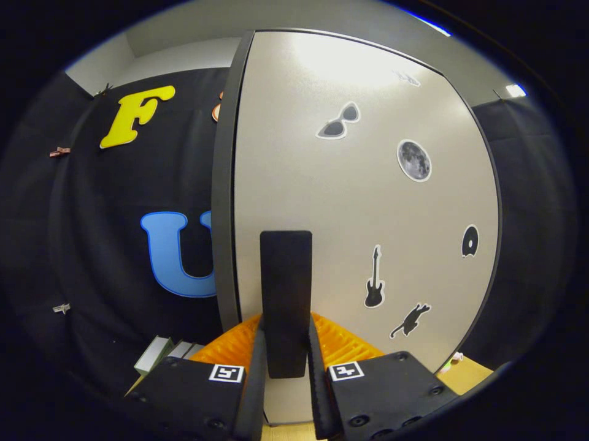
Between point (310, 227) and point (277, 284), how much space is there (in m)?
0.058

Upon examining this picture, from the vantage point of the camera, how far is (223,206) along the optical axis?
13.9 centimetres

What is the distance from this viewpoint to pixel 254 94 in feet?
0.474

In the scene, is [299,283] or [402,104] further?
[402,104]

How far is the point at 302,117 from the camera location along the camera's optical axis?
0.487 feet

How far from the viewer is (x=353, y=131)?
152mm

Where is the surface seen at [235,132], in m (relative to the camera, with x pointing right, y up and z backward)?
(-0.046, 0.082, -0.143)

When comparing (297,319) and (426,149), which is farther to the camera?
(426,149)

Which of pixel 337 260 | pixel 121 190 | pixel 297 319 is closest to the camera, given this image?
pixel 297 319

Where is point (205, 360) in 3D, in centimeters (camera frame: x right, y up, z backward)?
(-4.4, -8.0, -6.9)

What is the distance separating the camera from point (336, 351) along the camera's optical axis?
3.21 inches

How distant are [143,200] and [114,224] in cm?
15.0

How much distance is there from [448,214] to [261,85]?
0.769 ft

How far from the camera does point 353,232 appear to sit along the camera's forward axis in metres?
0.152

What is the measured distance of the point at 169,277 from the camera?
49.4cm

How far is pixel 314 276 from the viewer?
0.148 metres

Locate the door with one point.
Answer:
[367,202]

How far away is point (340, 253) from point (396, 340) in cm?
14.3
